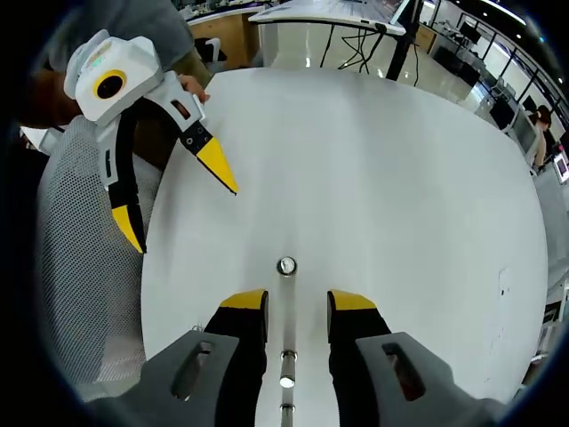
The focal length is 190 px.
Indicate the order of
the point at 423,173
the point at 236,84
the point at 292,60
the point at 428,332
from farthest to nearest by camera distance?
the point at 292,60, the point at 236,84, the point at 423,173, the point at 428,332

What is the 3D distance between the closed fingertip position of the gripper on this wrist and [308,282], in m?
0.055

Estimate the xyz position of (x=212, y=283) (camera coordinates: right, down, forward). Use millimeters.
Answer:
(-85, 78, 176)

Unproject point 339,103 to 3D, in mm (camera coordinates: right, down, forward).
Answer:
(79, -179, 275)

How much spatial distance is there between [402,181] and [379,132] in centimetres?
8.7

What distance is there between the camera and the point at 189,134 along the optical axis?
0.125 metres

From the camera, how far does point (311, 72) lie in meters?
0.316

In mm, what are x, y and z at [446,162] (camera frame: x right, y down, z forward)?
(268, -83, 237)

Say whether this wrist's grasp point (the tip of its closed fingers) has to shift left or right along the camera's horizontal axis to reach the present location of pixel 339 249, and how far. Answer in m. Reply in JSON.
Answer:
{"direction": "right", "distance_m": 0.045}

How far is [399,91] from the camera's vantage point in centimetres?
30.7

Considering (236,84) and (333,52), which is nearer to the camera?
(236,84)

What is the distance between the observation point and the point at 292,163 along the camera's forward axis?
0.228 m

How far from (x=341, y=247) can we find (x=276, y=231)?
0.231 ft

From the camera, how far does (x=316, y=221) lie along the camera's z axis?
0.201 m

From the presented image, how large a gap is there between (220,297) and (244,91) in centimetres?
33.4

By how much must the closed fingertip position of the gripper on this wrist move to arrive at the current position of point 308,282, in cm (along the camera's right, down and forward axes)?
(1.2, 1.0, 5.2)

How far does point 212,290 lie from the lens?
6.81 inches

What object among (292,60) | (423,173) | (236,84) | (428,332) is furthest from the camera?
(292,60)

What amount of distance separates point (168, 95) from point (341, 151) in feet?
0.694

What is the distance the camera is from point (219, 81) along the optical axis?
12.31 inches

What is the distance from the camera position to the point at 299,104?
0.893ft

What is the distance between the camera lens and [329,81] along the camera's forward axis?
30.3cm

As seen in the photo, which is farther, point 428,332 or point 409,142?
point 409,142

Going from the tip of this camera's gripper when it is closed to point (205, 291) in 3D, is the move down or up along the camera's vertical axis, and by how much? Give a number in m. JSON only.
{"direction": "down", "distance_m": 0.025}

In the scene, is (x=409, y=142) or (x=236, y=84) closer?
(x=409, y=142)

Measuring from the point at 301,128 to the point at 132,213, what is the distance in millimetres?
234

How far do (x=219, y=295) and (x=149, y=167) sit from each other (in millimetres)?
200
